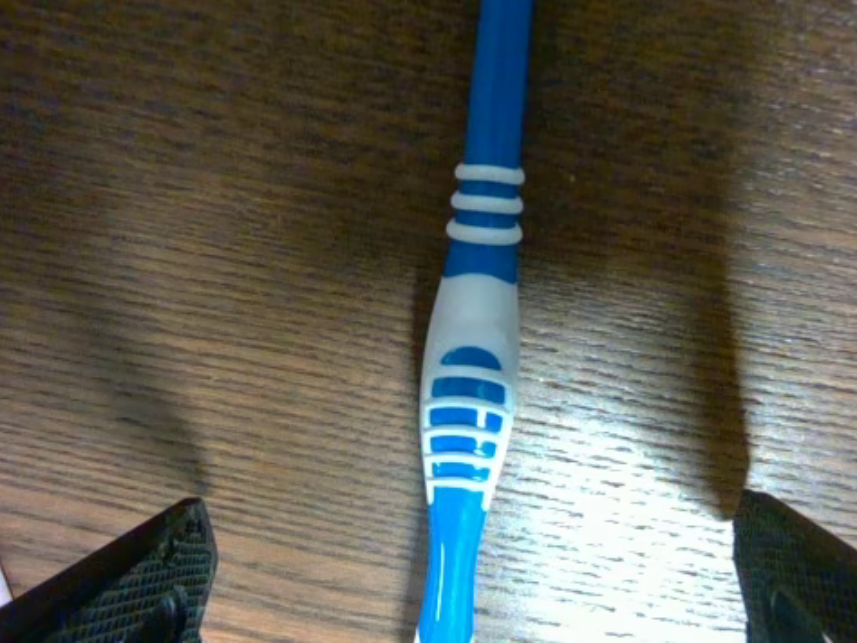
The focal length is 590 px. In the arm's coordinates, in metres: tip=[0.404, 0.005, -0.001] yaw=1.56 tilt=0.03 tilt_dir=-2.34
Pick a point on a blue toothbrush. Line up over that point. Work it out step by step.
Blue toothbrush: pixel (472, 336)
Going straight down, the gripper lands at: (456, 531)
Offset right in the picture ≈ 0.003 m
Offset up in the picture ≈ 0.038 m
Picture right, in the arm's axes = (cos(yaw), sin(yaw)) = (cos(1.56), sin(1.56)) = (0.011, 1.000)
Picture up, in the arm's axes = (-sin(yaw), cos(yaw)) = (-1.000, 0.011)
Move = offset right × picture right + offset up × picture up = 0.003 × (0.011, 1.000) + 0.038 × (-1.000, 0.011) = (-0.038, 0.003) m
Target = tip + move = (0.404, 0.005) + (-0.038, 0.003) = (0.366, 0.008) m
Distance to move = √((-0.038)² + 0.003²) = 0.038 m
Lined up already (within 0.02 m)? 0.038 ≥ 0.02, so no
